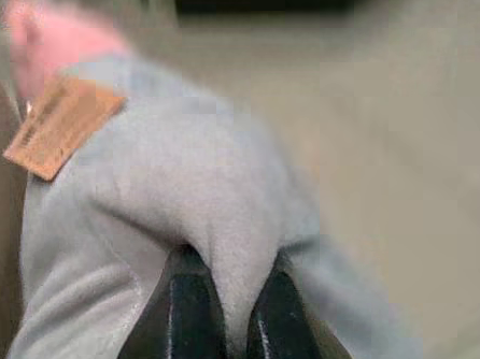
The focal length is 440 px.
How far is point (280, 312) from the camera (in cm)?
6.7
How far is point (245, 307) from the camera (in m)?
0.07
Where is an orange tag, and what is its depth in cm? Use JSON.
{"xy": [72, 109], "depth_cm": 17.3}
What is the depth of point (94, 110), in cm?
16.3
